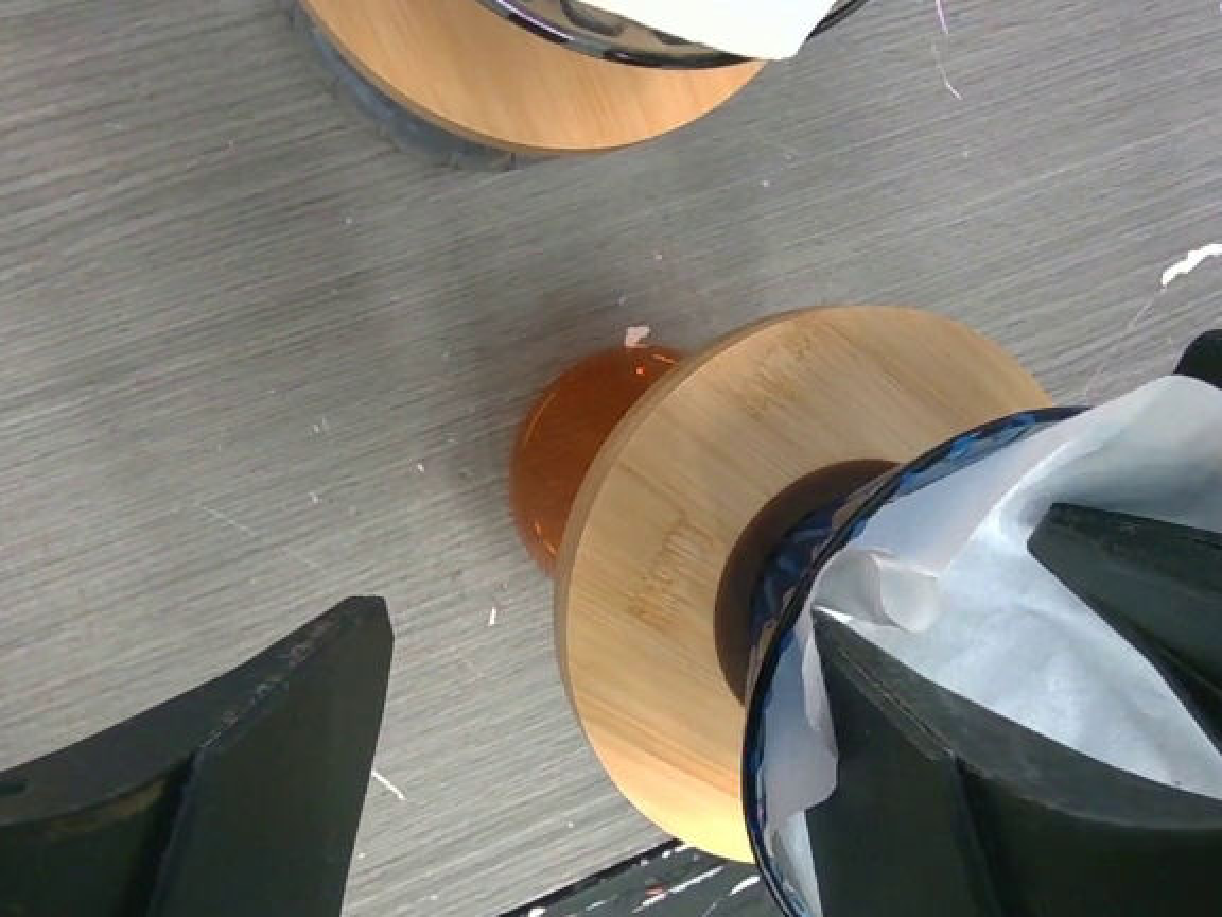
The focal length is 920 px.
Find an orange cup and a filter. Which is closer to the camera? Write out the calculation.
Orange cup: at (565, 446), depth ≈ 30.4 cm
Filter: at (1167, 457), depth ≈ 13.3 cm
Compare the depths: 13.3 < 30.4
Answer: filter
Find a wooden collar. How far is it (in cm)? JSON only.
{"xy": [798, 489], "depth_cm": 17.7}
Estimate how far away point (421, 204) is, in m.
0.279
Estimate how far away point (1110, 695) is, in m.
0.155
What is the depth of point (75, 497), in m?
0.271
